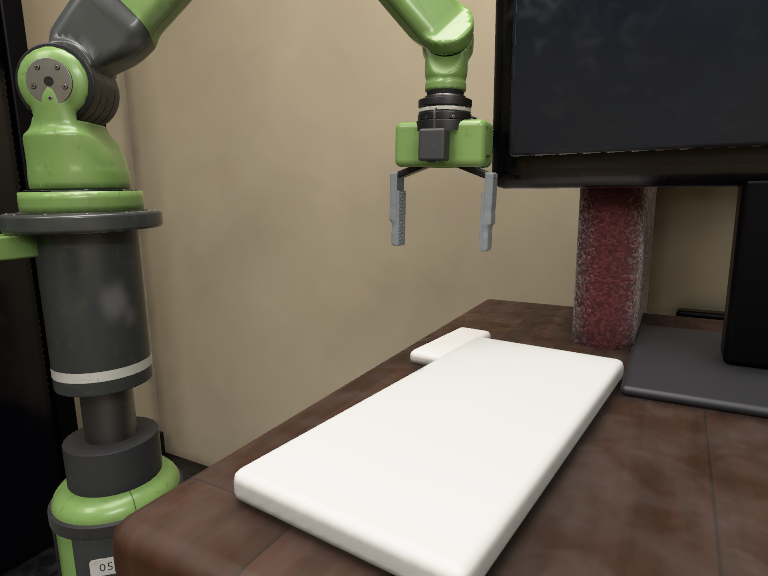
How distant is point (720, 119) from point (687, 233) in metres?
0.549

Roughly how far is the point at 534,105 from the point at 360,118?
77.2 cm

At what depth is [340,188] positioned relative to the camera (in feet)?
4.552

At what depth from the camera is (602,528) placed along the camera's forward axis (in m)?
0.333

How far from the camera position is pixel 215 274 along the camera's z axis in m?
1.669

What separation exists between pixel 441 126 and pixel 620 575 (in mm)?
466

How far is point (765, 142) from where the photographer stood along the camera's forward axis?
52.1 centimetres

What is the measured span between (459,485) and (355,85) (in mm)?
1169

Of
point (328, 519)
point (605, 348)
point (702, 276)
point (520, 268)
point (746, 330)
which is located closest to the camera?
point (328, 519)

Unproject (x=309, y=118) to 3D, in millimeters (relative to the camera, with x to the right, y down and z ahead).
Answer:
(-198, -451, 1397)

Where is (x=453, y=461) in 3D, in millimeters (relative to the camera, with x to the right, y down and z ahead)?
(49, 122, 370)

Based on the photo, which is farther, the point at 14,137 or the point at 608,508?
the point at 14,137

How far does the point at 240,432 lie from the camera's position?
68.47 inches

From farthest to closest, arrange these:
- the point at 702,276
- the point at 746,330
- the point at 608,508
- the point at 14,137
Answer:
the point at 14,137
the point at 702,276
the point at 746,330
the point at 608,508

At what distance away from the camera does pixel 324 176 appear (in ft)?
4.611

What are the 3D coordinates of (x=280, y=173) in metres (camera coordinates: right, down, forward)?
(-0.291, -0.322, 1.475)

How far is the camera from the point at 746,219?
0.555 metres

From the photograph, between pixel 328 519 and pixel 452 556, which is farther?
pixel 328 519

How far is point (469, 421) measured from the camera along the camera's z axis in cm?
43.2

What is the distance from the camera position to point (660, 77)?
0.554 meters

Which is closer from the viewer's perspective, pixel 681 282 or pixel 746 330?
pixel 746 330

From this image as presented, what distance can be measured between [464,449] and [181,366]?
1.639 m

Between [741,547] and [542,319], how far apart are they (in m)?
0.551
